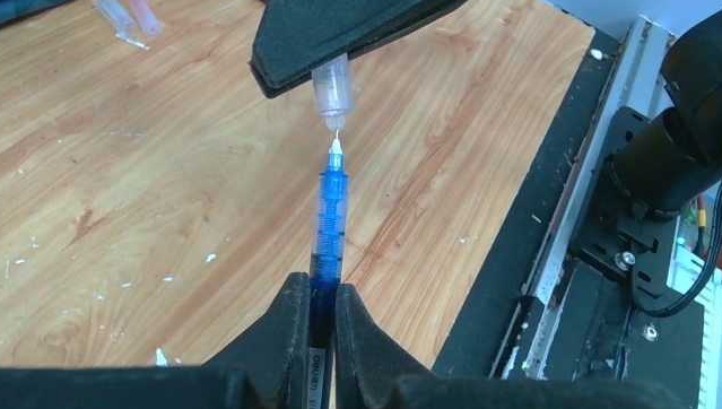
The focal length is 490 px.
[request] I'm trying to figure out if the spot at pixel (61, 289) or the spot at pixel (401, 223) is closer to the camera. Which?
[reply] Closer: the spot at pixel (61, 289)
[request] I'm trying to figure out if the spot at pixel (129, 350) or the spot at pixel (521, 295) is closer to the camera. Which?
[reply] Closer: the spot at pixel (129, 350)
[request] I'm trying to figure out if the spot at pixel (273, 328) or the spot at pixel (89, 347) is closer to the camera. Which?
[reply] Closer: the spot at pixel (273, 328)
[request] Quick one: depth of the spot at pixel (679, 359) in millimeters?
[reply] It's roughly 322 millimeters from the lens.
